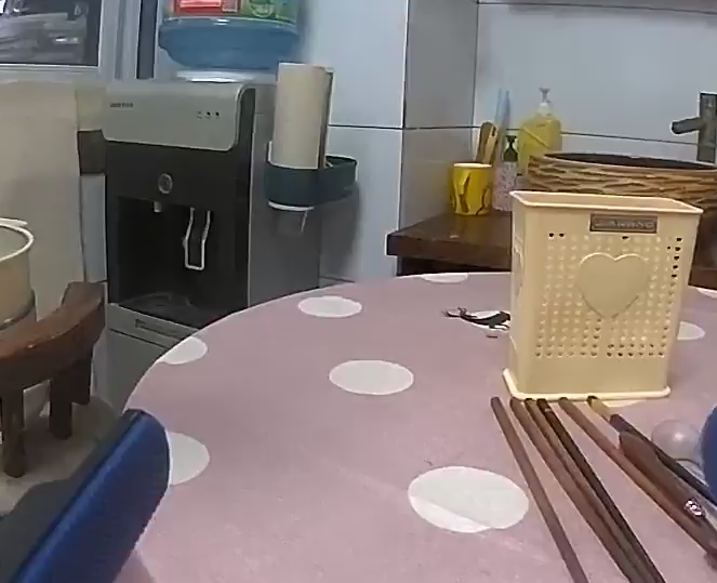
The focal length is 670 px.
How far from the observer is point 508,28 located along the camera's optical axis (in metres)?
1.41

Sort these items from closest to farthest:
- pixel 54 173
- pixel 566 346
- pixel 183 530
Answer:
pixel 183 530
pixel 566 346
pixel 54 173

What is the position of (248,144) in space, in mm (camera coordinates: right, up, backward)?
(-176, 228, -1017)

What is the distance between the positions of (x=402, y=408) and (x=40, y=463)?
1.177 feet

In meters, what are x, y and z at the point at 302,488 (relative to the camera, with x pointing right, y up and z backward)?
(-0.034, -0.115, -0.376)

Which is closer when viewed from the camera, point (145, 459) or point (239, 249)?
point (145, 459)

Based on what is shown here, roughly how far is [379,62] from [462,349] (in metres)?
0.73

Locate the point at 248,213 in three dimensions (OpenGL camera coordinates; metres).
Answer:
(-0.178, 0.123, -1.052)

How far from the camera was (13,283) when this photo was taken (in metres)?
0.61

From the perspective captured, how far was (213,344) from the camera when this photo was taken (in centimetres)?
60.0

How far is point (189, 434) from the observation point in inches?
17.13

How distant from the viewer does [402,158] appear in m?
1.19

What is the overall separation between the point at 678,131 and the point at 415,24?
0.56m

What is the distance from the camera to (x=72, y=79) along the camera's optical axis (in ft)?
3.60

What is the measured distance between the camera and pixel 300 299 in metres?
0.75

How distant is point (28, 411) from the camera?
57.4cm

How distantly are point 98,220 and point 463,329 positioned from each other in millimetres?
793

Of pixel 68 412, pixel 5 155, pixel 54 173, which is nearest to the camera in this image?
pixel 68 412

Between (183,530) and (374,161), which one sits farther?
(374,161)

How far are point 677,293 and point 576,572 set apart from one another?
259 millimetres

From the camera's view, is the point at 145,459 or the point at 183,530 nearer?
the point at 145,459

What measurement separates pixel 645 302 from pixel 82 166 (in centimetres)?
100.4

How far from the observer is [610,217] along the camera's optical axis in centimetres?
45.0
